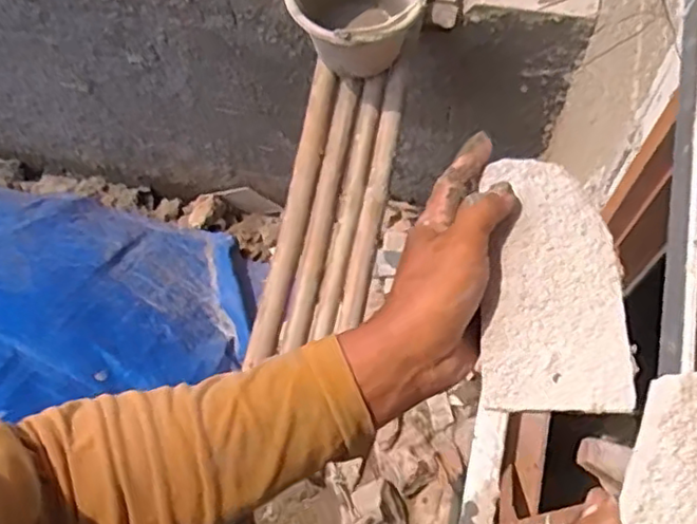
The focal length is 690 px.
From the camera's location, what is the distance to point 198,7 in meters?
1.791

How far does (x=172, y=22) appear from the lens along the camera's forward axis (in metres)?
1.884

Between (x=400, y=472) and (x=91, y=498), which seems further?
(x=400, y=472)

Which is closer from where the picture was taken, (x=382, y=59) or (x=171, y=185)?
(x=382, y=59)

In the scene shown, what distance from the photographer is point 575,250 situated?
1.249 ft

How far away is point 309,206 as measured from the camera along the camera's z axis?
1.470 m

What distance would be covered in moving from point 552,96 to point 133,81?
1311 millimetres

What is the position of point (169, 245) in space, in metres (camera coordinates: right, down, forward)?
(-0.673, -0.062, 2.587)

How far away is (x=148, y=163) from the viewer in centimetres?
272.6

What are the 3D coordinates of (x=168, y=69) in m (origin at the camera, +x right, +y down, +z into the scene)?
(-0.549, -0.588, 2.099)

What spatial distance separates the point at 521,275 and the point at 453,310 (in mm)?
52

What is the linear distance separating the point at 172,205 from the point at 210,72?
0.939 m

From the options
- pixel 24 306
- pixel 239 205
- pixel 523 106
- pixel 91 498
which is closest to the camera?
pixel 91 498

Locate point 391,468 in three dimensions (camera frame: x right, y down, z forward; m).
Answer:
(0.132, 0.637, 2.125)

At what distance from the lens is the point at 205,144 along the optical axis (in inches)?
97.57

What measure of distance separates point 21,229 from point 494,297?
2.342 meters

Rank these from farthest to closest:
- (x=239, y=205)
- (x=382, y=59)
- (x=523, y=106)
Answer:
(x=239, y=205), (x=523, y=106), (x=382, y=59)

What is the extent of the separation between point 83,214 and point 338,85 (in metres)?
1.485

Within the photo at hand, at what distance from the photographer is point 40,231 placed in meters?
2.430

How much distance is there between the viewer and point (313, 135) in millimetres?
1490

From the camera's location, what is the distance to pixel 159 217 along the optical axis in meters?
2.877

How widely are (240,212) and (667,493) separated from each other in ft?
8.591

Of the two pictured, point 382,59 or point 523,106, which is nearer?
point 382,59
